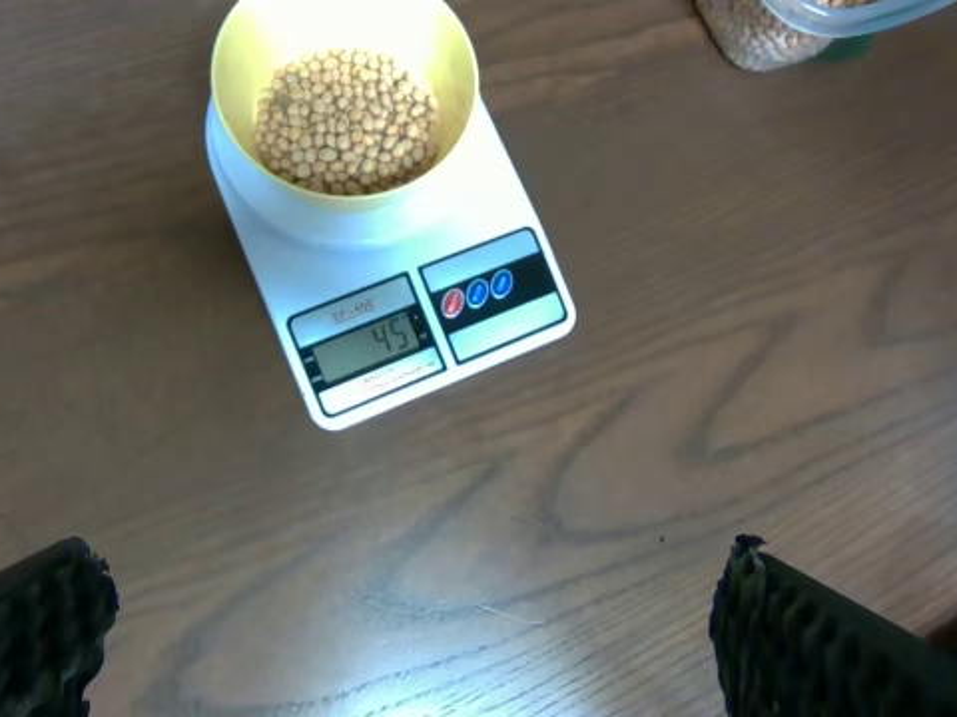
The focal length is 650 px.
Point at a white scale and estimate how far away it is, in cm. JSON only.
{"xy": [417, 291], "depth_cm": 33.5}
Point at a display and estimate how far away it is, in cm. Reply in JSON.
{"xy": [385, 339], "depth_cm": 33.1}
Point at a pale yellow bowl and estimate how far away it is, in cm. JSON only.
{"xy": [280, 32], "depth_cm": 31.2}
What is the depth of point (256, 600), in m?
0.32
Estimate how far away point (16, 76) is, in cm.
35.5
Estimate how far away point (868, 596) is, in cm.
35.4
